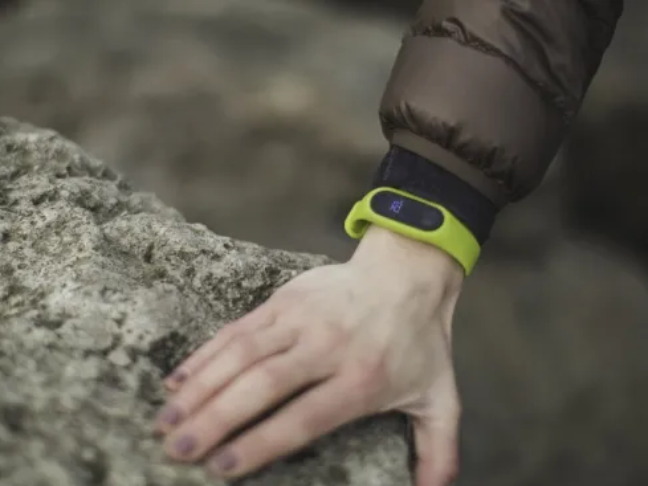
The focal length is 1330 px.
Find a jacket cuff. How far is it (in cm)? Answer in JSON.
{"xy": [471, 117], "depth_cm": 63.8}
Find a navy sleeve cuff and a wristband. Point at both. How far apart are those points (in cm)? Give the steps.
Navy sleeve cuff: pixel (437, 190), depth ~ 64.1 cm
Wristband: pixel (415, 223), depth ~ 63.4 cm
Difference across the image ~ 2.0 cm
Depth difference = 64.1 - 63.4 = 0.7 cm
Total distance = sqrt(difference across the image**2 + depth difference**2) = sqrt(2.0**2 + 0.7**2) = 2.1 cm
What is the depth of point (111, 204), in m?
0.694
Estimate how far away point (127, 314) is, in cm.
61.2
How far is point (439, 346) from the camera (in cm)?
63.7
